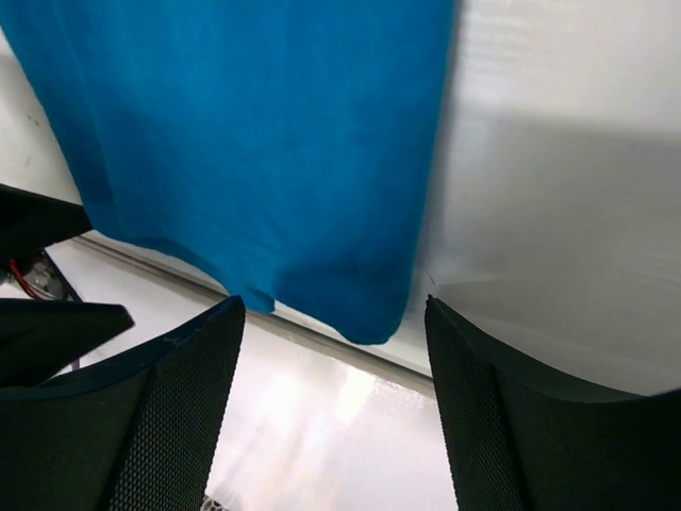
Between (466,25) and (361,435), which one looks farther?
(361,435)

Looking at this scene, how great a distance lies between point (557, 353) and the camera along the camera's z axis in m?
0.137

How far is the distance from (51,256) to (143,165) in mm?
201

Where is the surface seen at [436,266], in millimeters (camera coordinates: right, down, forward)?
(29, 5, 141)

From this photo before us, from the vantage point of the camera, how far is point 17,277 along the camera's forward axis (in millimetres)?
356

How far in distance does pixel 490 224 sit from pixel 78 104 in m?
0.178

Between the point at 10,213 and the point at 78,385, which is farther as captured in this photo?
the point at 10,213

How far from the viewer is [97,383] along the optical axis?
0.073m

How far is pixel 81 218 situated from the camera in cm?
23.6

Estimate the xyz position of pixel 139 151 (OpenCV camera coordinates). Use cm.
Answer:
(-8.7, -4.2, 17.1)

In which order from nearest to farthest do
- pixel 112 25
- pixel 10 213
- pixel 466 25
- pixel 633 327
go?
pixel 466 25, pixel 633 327, pixel 112 25, pixel 10 213

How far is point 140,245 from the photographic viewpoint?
210 millimetres

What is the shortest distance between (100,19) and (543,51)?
0.143m

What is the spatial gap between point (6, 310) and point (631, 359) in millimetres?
210

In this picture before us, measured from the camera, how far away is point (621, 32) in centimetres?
8.2

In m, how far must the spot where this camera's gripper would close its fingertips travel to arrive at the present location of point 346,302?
0.008

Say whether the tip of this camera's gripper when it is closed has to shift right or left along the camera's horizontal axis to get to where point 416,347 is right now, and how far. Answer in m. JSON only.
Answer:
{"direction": "right", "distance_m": 0.033}

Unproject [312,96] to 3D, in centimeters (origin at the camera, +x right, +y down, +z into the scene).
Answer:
(-1.1, -4.5, 12.0)

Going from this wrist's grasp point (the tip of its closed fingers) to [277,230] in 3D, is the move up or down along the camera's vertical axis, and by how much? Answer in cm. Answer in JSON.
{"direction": "up", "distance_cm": 2.7}

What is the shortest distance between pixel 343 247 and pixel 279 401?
157 mm

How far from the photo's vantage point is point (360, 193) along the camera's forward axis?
13.0 centimetres

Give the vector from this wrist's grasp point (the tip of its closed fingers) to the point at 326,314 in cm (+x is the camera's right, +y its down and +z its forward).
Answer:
(-0.3, 0.5, 1.3)

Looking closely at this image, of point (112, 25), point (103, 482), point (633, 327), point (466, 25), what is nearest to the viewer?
point (103, 482)

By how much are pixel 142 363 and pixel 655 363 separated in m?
0.139

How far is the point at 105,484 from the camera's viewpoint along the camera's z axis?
0.226ft

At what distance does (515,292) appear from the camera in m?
0.132

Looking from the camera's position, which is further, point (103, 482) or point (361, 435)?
point (361, 435)
